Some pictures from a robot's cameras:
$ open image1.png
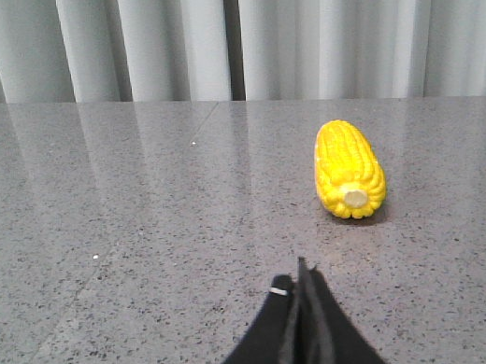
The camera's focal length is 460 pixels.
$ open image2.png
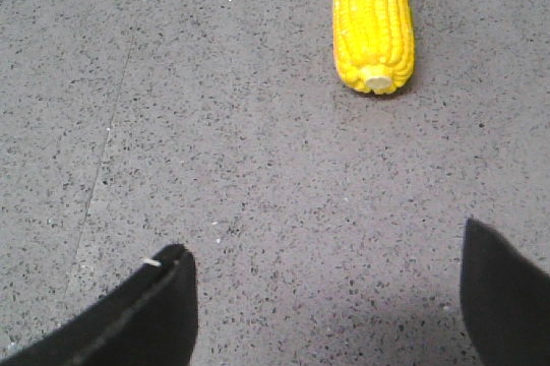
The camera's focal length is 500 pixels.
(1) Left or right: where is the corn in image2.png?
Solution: right
